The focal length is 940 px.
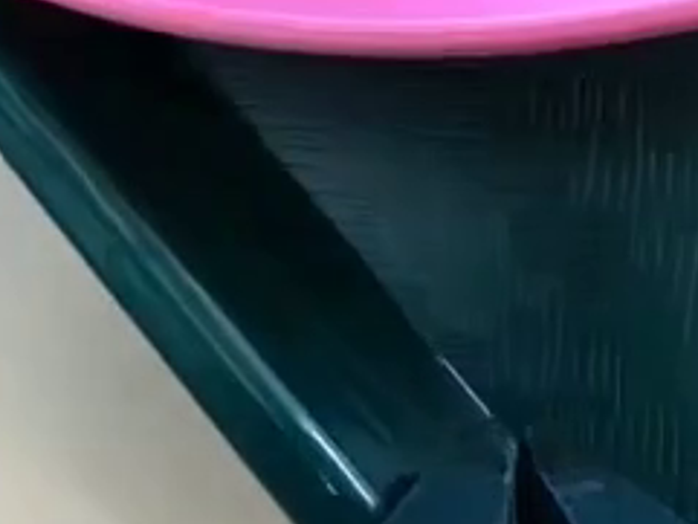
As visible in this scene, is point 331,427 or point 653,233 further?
point 653,233

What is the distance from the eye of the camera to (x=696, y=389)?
12.1cm

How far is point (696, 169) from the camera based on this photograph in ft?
0.398

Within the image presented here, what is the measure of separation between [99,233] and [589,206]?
6.2 cm

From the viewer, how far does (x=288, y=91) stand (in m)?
0.136

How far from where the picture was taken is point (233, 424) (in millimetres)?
104

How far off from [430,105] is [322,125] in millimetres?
15

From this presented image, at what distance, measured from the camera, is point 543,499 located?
3.27 inches

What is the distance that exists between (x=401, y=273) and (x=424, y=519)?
56 millimetres

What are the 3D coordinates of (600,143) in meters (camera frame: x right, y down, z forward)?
(0.034, -0.016, 0.124)

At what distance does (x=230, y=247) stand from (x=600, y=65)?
55 millimetres

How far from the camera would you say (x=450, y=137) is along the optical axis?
0.424 feet

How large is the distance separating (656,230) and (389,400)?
44 millimetres

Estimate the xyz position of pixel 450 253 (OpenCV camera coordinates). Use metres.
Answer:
(0.014, -0.001, 0.129)

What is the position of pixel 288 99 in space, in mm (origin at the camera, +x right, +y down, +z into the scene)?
(-8, -23, 136)

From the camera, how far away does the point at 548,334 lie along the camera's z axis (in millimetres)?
126

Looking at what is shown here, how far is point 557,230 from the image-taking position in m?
0.125

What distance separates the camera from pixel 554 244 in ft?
0.411
